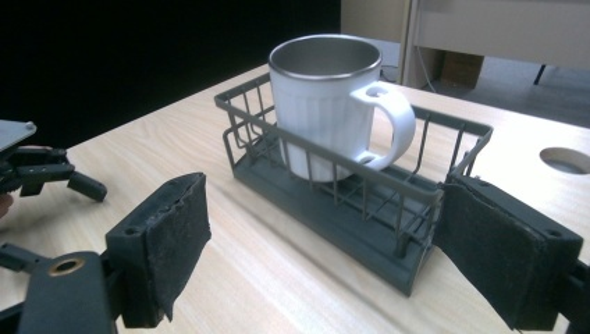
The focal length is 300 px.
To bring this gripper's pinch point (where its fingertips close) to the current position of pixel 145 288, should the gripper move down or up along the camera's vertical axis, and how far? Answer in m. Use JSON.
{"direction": "down", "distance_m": 0.020}

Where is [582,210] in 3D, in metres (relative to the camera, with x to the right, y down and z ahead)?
(0.264, 0.041, 0.276)

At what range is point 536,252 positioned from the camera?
0.06 m

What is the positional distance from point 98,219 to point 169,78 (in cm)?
82.0

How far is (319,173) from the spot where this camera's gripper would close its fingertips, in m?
0.14

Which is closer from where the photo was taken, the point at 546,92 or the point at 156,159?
the point at 156,159

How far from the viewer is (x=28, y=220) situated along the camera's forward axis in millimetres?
342

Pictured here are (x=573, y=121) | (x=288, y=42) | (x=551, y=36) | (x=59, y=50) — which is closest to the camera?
(x=288, y=42)

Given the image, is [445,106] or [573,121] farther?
[573,121]

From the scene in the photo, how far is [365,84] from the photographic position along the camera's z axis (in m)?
0.20

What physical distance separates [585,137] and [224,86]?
55.1 centimetres

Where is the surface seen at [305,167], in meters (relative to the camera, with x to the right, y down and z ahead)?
(0.009, 0.001, 0.255)

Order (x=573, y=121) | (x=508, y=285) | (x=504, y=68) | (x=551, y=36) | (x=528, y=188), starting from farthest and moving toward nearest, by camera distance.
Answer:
(x=504, y=68) → (x=573, y=121) → (x=551, y=36) → (x=528, y=188) → (x=508, y=285)

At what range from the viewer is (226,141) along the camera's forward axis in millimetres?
336

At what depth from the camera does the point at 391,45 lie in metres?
2.54

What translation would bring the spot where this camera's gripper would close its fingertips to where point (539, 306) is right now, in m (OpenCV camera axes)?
(0.046, 0.025, -0.045)

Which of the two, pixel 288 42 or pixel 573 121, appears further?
pixel 573 121

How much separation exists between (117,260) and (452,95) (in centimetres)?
205.3

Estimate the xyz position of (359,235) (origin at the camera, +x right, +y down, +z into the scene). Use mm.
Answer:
(55, 59, 257)

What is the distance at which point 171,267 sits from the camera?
0.07 metres

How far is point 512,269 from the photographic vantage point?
0.07m

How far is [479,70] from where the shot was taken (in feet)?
5.82

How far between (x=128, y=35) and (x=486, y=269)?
1064 millimetres

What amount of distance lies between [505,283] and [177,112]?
1.750ft

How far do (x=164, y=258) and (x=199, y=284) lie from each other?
8.22 inches

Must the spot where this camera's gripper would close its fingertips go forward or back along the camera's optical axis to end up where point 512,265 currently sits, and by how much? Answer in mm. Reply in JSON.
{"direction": "back", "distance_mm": 42}

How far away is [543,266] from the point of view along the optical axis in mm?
64
